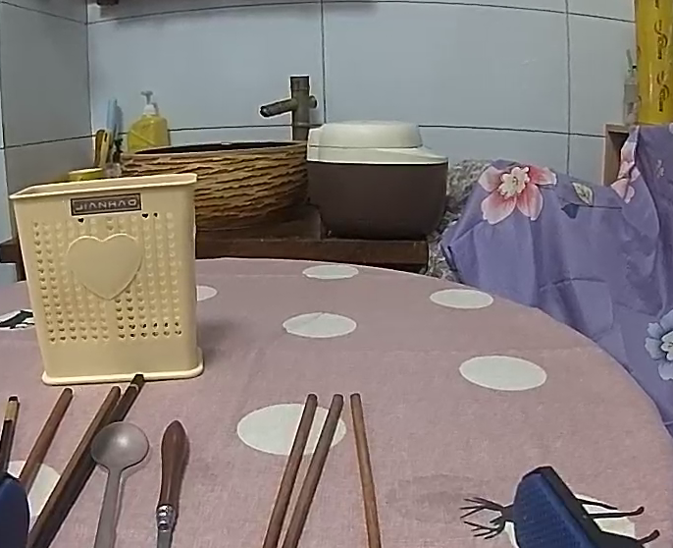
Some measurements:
* **sensor-to-spot at pixel (249, 91) distance (inches):** 55.3
* **camera depth of the spot at pixel (645, 448) (inches):** 14.0
* **the spot at pixel (304, 257) depth (inches):** 39.5
